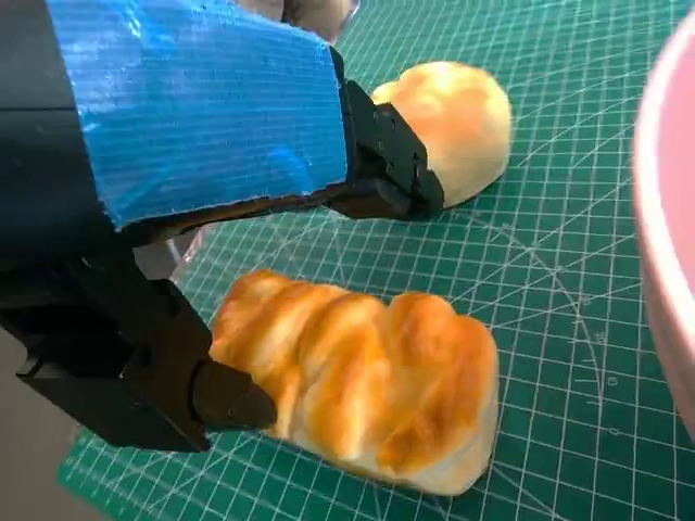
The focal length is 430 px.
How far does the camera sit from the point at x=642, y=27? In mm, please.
Approximately 231 millimetres.

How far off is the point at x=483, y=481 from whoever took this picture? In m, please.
Approximately 0.133 metres.

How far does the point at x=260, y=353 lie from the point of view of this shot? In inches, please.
Approximately 5.6 inches.

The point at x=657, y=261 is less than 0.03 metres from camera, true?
No.

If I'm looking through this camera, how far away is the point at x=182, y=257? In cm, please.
Approximately 25.2 centimetres.

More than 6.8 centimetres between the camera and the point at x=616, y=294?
Yes.

